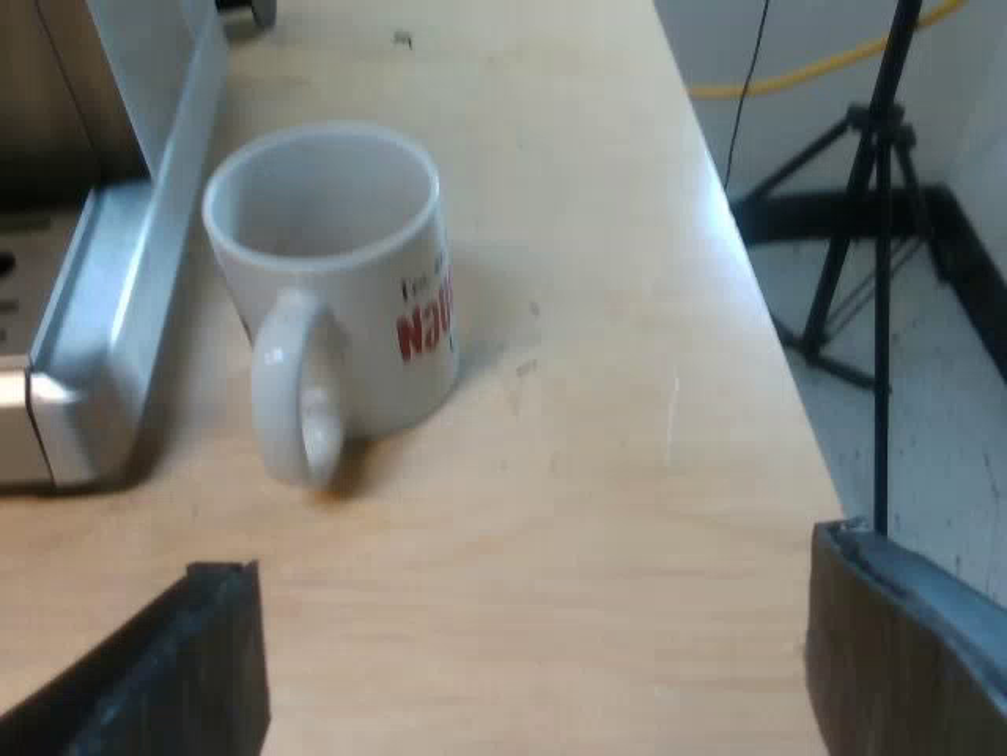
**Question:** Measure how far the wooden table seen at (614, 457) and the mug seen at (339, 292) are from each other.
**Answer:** 12.6 centimetres or so.

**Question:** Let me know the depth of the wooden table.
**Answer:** That's 37.6 centimetres.

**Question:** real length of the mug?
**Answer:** 12.1 centimetres.

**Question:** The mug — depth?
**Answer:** The depth is 32.0 centimetres.

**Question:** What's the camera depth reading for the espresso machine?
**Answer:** Approximately 35.9 centimetres.

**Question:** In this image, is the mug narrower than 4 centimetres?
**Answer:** No

